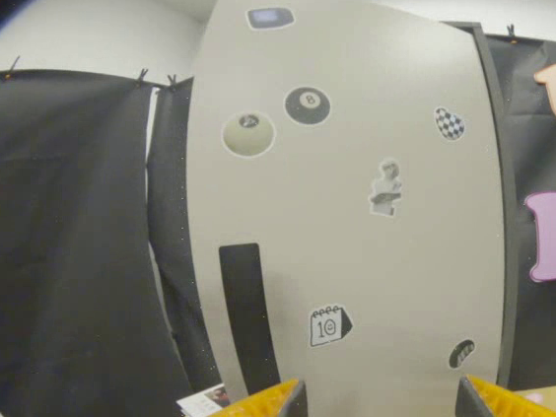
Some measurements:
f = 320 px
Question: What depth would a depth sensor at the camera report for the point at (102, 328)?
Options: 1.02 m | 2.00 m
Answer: 1.02 m

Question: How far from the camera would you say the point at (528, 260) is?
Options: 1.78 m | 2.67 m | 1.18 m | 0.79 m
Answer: 0.79 m

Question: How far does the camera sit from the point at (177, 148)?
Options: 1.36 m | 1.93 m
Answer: 1.36 m

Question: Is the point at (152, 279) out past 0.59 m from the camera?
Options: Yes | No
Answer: Yes

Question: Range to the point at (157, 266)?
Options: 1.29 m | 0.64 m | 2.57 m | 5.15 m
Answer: 1.29 m

